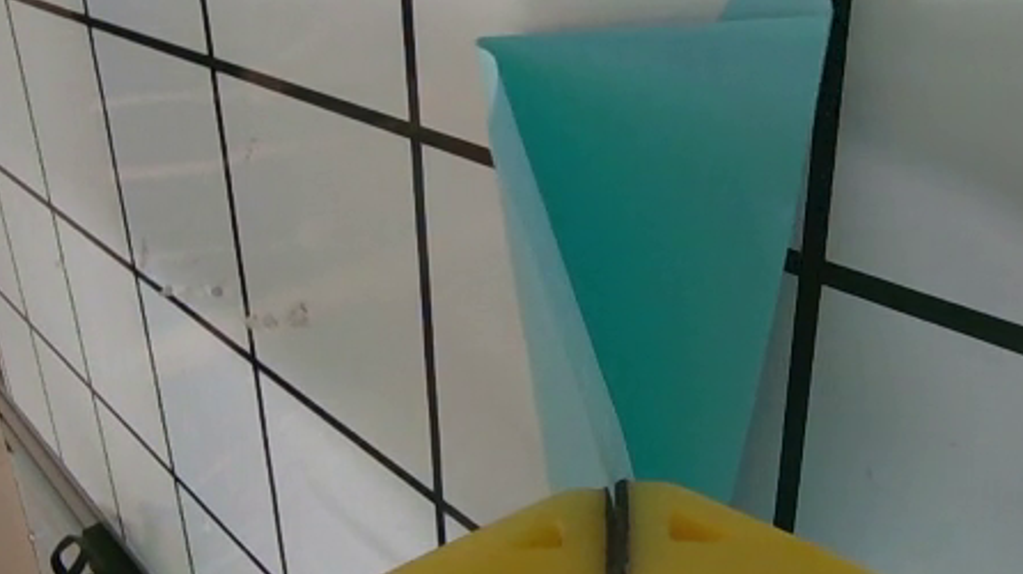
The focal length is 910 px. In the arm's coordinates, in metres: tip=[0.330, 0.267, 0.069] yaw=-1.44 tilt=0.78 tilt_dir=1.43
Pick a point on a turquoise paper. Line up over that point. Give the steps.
Turquoise paper: pixel (647, 145)
Where the gripper would land: (884, 356)
Offset right in the image ≈ -0.039 m
Offset up in the image ≈ 0.027 m
Image right, in the arm's axes = (cos(yaw), sin(yaw)) = (cos(-1.44), sin(-1.44)) = (0.130, -0.991)
Image up, in the arm's axes = (-sin(yaw), cos(yaw)) = (0.991, 0.130)
Move = offset right × image right + offset up × image up = -0.039 × (0.130, -0.991) + 0.027 × (0.991, 0.130) = (0.022, 0.042) m
Target = tip + move = (0.330, 0.267) + (0.022, 0.042) = (0.352, 0.309) m
Length of the move = √(0.022² + 0.042²) = 0.047 m
Lined up already (within 0.02 m)? 0.047 ≥ 0.02, so no
